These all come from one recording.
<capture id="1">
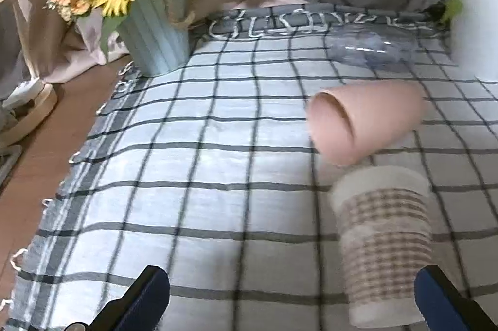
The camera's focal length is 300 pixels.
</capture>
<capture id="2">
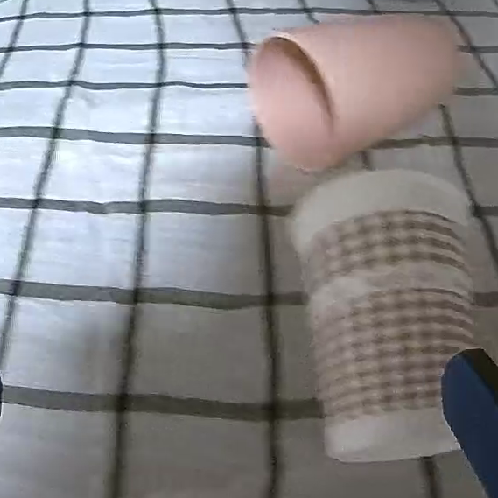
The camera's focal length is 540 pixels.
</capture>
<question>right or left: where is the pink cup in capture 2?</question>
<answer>Right.</answer>
